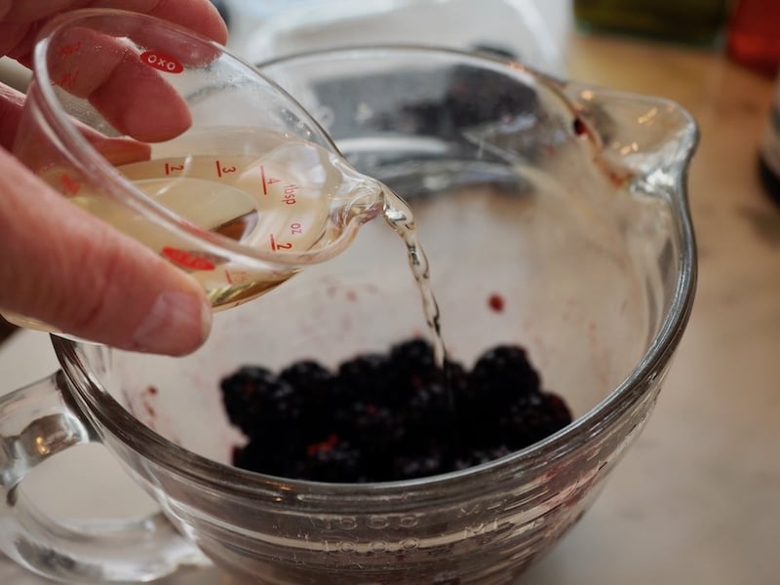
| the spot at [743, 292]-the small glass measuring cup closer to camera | The small glass measuring cup |
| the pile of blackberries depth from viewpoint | 35 centimetres |
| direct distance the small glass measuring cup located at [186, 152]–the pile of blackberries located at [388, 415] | 9 centimetres |
